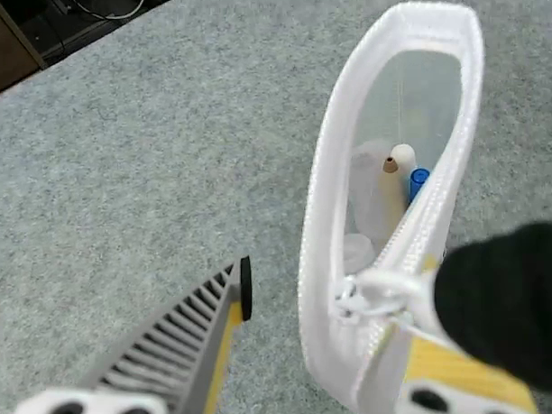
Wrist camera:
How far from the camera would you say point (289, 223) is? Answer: 32.3 cm
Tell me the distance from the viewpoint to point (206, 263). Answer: 31.1 cm
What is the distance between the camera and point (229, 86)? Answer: 38.1 cm
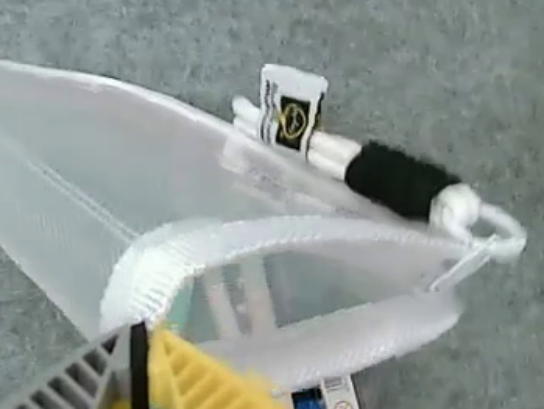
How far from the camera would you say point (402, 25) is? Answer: 41.1 cm
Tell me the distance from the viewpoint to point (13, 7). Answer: 32.3 cm
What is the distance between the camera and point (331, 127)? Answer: 37.5 cm
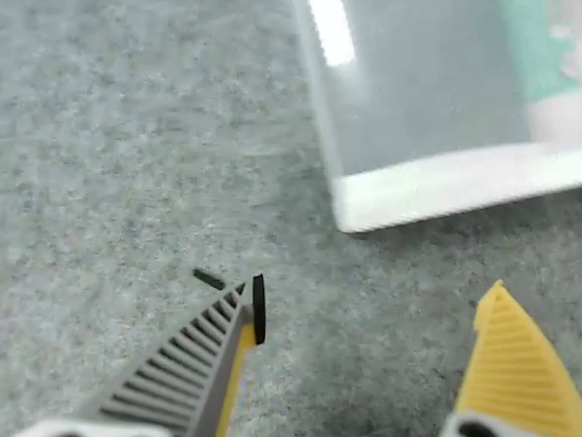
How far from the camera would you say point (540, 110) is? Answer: 16.6 cm
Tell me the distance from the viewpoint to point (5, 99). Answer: 15.4 cm
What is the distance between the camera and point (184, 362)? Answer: 9.2 cm
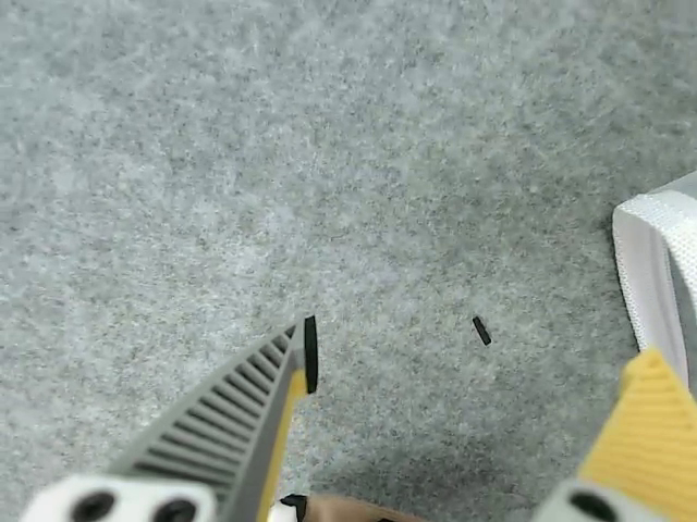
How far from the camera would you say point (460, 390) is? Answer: 20.4 cm
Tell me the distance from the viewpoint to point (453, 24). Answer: 15.9 cm
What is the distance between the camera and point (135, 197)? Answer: 17.7 cm
